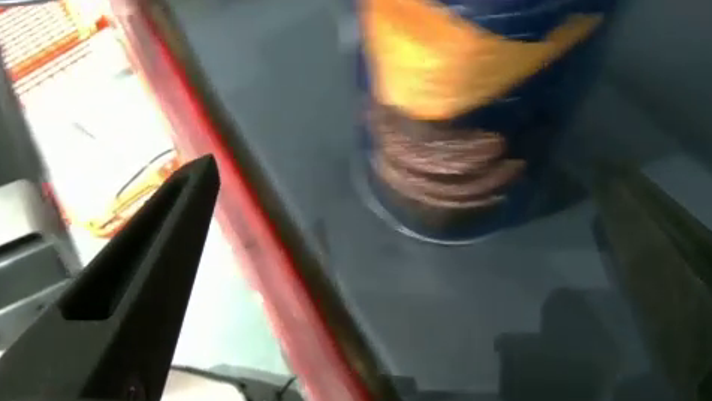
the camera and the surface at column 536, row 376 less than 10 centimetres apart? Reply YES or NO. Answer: NO
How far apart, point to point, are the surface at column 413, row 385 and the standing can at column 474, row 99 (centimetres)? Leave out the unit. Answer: 9.7
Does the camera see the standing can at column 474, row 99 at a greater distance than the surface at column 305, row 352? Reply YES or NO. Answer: NO
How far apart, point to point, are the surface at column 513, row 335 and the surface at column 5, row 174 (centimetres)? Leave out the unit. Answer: 38.3
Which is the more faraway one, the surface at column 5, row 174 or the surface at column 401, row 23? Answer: surface at column 5, row 174
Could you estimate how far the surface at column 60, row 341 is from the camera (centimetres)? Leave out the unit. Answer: 7.3
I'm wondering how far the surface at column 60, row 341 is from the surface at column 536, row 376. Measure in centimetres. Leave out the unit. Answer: 13.1
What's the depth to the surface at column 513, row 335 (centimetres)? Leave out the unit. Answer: 15.7
